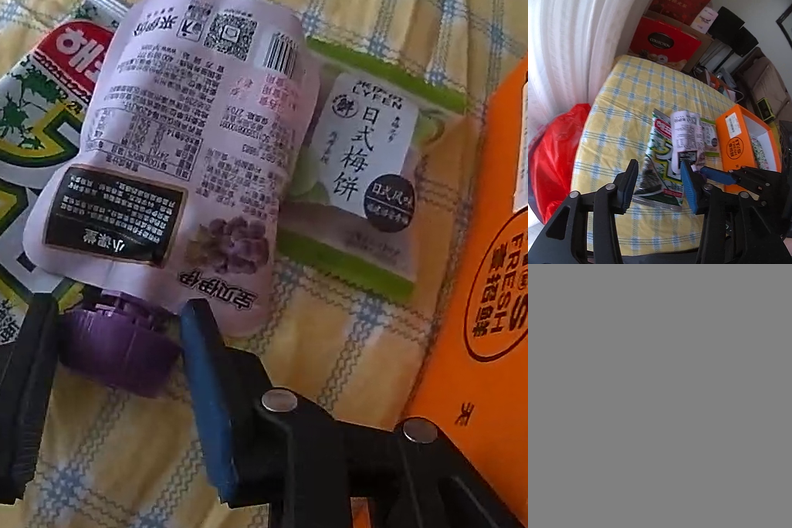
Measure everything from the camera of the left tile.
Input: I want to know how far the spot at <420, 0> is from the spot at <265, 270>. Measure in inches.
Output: 5.5 in
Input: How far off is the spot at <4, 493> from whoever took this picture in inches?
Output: 2.5 in
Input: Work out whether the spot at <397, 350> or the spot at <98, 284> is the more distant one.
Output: The spot at <397, 350>
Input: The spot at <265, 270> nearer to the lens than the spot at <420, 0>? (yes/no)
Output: Yes
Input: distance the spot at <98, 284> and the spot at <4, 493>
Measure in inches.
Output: 2.5 in
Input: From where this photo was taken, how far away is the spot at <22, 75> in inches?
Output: 4.9 in
